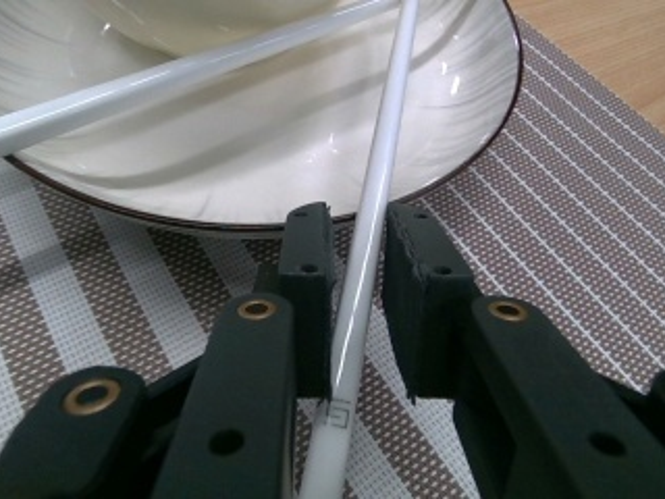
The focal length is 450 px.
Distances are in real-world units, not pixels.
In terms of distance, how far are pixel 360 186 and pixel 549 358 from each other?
8.9 cm

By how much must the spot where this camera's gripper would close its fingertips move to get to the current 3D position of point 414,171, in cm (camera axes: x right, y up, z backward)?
(1.7, 2.6, -2.8)

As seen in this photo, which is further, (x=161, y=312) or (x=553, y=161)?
(x=553, y=161)

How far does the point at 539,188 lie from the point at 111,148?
146 millimetres

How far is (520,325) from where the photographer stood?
68mm

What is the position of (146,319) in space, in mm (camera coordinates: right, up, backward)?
(-51, -19, -122)

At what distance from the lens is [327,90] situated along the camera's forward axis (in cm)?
16.6

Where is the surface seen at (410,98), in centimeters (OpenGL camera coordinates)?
(2.9, 5.6, -16.7)

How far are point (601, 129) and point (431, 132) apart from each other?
82 millimetres

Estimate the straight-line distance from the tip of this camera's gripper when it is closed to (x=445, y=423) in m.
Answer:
0.05

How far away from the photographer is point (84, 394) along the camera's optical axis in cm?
5.8

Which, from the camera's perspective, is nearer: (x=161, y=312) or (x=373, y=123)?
(x=161, y=312)

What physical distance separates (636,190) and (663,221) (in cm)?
1.5

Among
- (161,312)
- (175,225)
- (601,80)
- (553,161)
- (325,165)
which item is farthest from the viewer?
(601,80)

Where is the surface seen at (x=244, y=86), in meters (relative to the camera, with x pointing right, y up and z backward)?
(-0.032, 0.059, -0.161)

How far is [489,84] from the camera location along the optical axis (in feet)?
0.50

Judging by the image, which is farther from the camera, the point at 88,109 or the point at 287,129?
the point at 287,129

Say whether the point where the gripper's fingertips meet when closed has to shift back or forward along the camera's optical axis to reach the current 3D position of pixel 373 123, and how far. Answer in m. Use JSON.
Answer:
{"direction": "forward", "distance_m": 0.048}

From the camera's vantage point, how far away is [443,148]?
0.469ft

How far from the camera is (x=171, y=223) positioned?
0.10 metres

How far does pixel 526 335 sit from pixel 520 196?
107 millimetres

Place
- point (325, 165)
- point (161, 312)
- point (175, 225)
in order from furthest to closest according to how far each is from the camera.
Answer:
point (325, 165) > point (161, 312) > point (175, 225)

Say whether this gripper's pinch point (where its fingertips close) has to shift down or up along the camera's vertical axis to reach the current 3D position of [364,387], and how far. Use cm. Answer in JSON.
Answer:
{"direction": "down", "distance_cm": 3.5}

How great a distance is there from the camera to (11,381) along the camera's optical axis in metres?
0.11

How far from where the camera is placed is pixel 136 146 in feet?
0.46

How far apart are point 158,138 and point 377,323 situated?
91 millimetres

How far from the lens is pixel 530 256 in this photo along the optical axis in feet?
0.49
